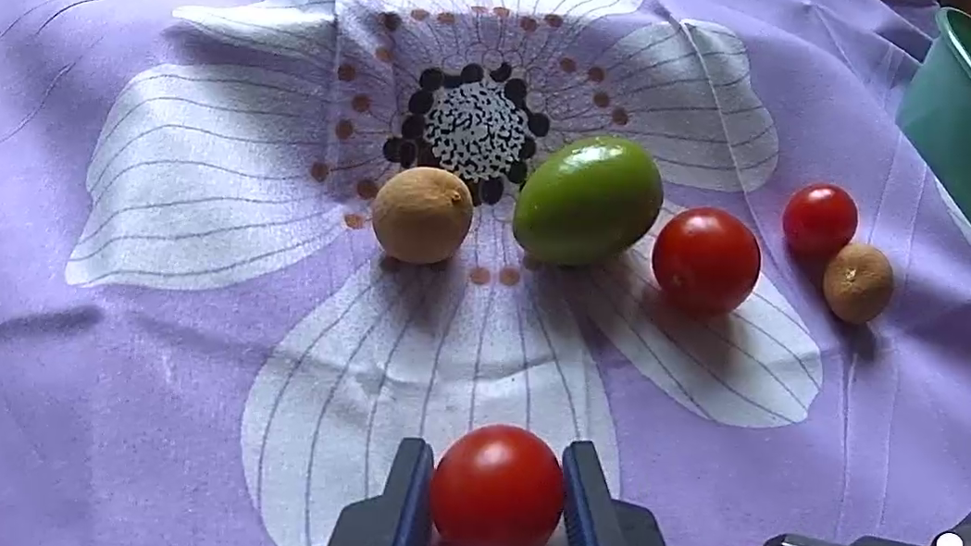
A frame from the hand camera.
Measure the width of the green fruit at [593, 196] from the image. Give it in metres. 0.031
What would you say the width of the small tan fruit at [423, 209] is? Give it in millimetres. 26
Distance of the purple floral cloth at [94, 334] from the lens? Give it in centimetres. 9.5
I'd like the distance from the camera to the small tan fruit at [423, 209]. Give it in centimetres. 13.8
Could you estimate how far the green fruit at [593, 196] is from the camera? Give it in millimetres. 144
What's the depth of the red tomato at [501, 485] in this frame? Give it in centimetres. 10.4
